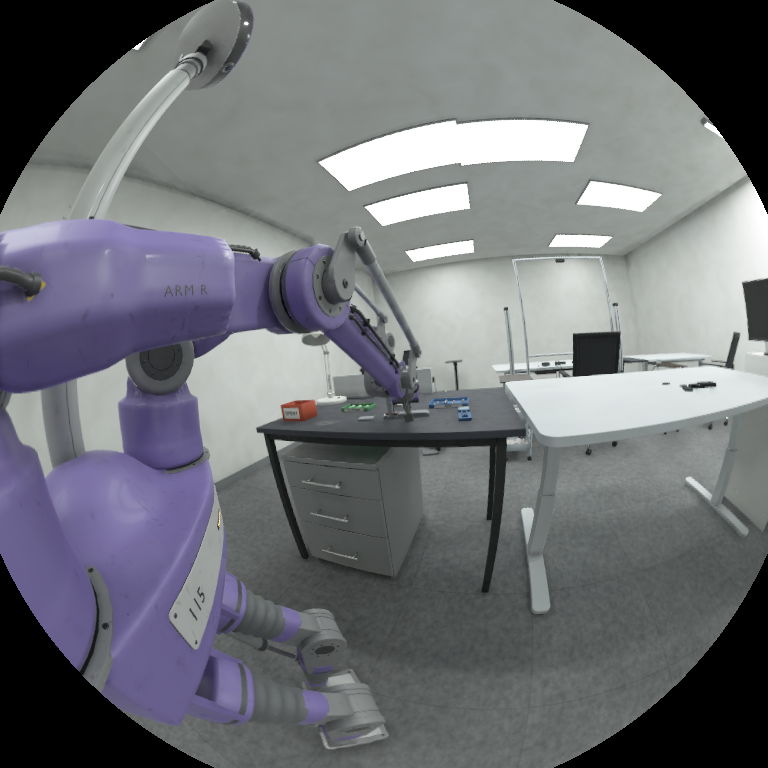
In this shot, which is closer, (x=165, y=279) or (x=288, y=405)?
(x=165, y=279)

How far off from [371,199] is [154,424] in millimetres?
2912

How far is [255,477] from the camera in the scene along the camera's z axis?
2.01 m

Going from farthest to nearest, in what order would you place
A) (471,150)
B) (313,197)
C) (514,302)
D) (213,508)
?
(514,302)
(313,197)
(471,150)
(213,508)

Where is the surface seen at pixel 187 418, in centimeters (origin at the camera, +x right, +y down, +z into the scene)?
(-28.7, 5.0, 28.9)

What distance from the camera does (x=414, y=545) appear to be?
3.565 feet

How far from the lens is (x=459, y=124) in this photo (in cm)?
112.1

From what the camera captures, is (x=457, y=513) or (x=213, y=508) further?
(x=457, y=513)

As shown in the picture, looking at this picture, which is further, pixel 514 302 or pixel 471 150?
pixel 514 302

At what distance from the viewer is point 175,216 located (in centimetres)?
128.2

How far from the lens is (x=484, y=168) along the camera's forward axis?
1.68 meters

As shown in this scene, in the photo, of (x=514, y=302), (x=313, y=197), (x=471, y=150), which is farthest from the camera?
(x=514, y=302)

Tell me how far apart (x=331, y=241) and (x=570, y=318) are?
4.55 meters

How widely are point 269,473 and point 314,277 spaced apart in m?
2.32

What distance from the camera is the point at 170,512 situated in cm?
16.6

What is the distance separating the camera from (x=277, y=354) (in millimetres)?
2605

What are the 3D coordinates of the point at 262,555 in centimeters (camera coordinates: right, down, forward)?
(-64.6, 91.2, 102.0)

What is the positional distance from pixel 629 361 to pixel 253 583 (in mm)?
3378

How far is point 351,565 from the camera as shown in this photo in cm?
91.9

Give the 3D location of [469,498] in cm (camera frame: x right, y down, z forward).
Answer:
(54.2, 72.6, 143.0)

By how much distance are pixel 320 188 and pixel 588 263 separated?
16.682ft

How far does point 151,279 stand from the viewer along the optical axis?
8.6 cm

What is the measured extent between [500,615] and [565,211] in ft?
13.44
